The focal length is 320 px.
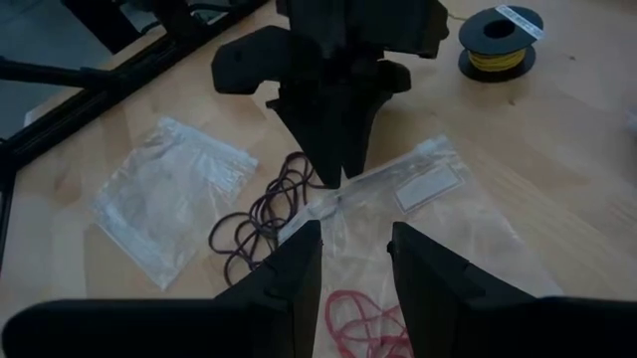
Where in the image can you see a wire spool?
[502,36]

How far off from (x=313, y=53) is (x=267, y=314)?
0.166 metres

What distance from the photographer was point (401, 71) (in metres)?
0.284

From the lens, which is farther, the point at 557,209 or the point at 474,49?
the point at 474,49

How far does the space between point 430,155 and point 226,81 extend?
0.181 metres

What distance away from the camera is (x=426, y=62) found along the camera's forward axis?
345 millimetres

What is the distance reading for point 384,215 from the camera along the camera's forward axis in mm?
266

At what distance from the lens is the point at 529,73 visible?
11.59 inches

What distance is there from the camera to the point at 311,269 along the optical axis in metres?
0.078

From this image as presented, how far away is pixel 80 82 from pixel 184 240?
13.80 inches

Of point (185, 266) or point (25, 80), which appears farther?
point (25, 80)

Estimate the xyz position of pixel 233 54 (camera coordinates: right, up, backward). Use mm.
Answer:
(-50, 71, -181)

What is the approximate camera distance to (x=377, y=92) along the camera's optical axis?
10.18 inches

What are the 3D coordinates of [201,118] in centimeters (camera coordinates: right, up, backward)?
(-15.8, 8.1, -42.4)

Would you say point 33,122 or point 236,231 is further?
point 33,122

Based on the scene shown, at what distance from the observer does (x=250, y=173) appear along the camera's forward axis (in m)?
0.340

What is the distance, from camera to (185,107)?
44.9 centimetres

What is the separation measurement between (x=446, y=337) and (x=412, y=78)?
0.316 metres
